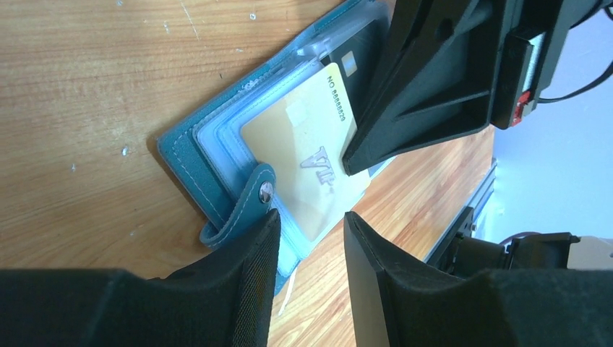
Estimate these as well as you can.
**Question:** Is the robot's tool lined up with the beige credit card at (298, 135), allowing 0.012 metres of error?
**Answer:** no

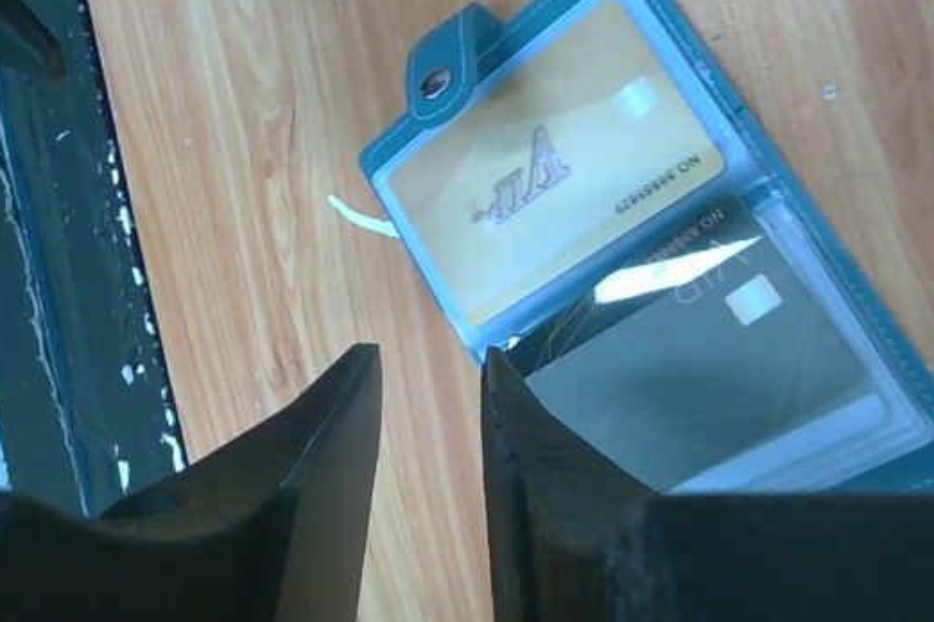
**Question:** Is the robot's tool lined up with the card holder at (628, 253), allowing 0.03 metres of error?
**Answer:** no

